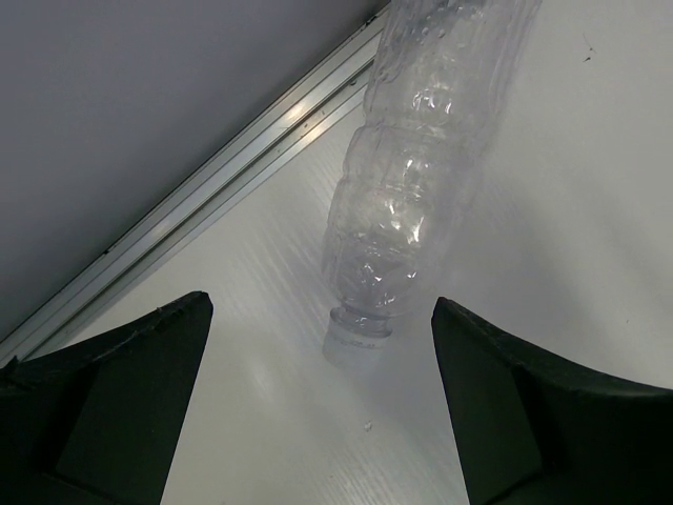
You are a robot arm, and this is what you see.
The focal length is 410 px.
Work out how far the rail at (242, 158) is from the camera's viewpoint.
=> 0.262 meters.
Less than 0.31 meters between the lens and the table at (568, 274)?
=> Yes.
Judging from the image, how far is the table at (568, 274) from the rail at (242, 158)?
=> 0.200 meters.
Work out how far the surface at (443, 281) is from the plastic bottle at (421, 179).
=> 0.073 meters.
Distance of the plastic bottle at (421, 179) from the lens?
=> 0.177 meters.
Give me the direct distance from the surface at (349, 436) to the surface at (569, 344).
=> 0.134 meters.
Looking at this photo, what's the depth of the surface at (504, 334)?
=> 0.105 meters.
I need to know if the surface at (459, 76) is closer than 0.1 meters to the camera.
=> No.
